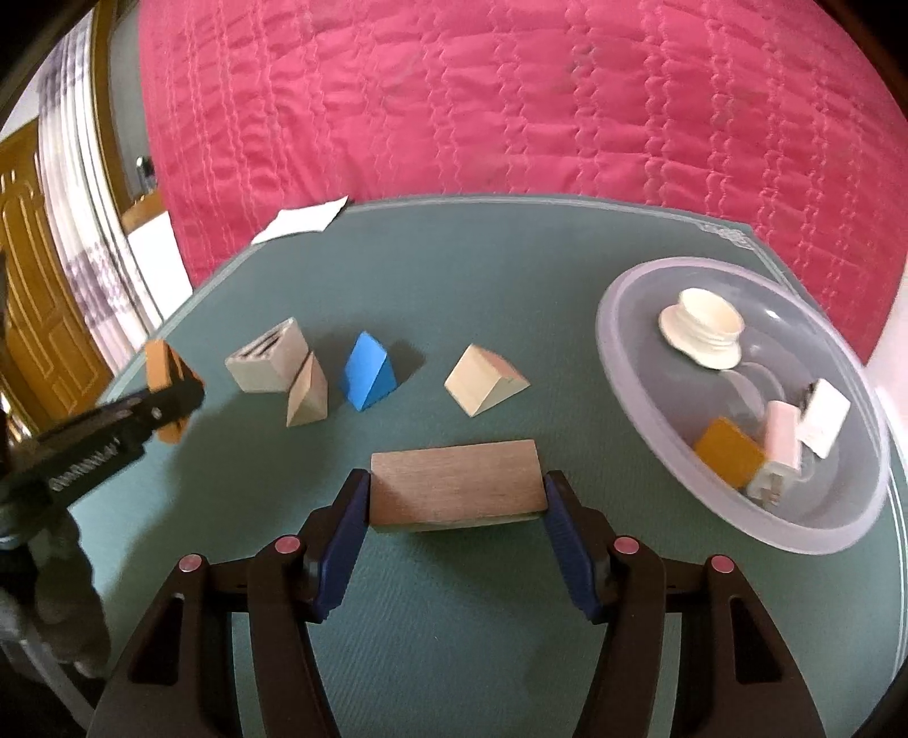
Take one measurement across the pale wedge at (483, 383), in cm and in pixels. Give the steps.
Physical size ≈ 3.2 cm
Edges: (459, 359), (501, 401)
Apparent size = sqrt((501 - 459)^2 + (401 - 359)^2) = 59 px
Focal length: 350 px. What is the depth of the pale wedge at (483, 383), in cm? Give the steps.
Distance from the camera = focal length * physical size / apparent size = 350 * 3.2 / 59 = 19.0 cm
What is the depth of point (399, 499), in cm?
11.3
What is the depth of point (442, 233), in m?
0.35
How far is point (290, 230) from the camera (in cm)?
44.5
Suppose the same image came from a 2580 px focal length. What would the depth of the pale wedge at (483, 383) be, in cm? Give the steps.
Distance from the camera = focal length * physical size / apparent size = 2580 * 3.2 / 59 = 139.9 cm
